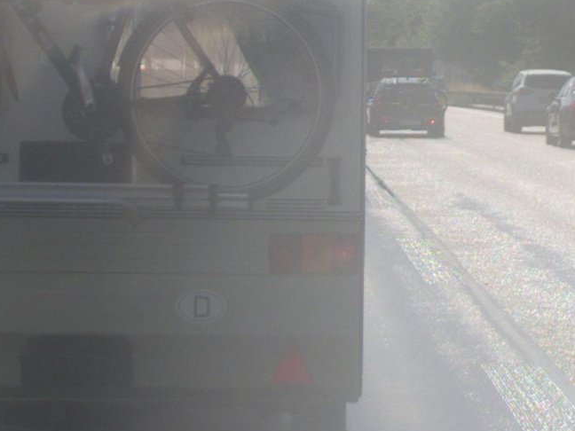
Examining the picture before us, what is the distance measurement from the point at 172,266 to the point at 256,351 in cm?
40

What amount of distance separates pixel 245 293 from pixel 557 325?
8466mm

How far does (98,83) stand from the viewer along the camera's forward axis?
976 centimetres

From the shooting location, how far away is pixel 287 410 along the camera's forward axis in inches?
402

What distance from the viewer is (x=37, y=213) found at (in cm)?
958

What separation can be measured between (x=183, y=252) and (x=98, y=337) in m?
0.41

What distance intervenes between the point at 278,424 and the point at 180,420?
19.3 inches

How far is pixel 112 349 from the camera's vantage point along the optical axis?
1014cm

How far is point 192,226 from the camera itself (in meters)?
9.96

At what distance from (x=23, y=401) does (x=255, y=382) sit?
78cm

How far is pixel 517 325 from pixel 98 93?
8.97m

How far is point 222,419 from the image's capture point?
10548 mm

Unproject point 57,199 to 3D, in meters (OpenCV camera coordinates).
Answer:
(-0.73, -0.05, 9.62)

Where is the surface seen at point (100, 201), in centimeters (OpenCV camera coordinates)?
(-59, -4, 962)

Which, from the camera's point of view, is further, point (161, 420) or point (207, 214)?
point (161, 420)

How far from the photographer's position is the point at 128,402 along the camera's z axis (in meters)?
10.2

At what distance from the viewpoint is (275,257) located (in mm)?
9985

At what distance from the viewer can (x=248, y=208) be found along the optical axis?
382 inches

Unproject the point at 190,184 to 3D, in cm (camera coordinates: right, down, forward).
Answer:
(-31, -10, 981)
